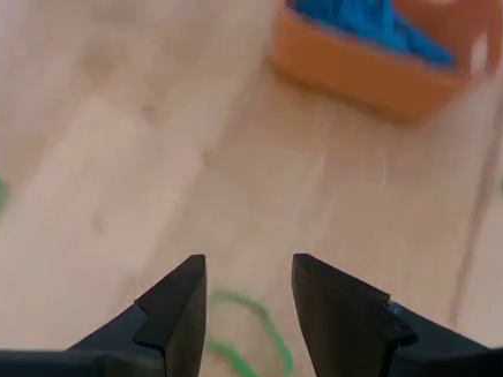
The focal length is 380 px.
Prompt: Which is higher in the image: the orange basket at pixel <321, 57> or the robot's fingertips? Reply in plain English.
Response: In the image, the orange basket at pixel <321, 57> appears higher than the robot's fingertips.

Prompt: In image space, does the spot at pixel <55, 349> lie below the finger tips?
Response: Yes.

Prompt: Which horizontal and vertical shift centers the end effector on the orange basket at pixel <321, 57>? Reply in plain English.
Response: 2.5 inches right and 2.7 inches up to line up with the orange basket at pixel <321, 57>.

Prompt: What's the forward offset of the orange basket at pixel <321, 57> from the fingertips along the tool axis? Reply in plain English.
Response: 7.0 inches along the approach axis.

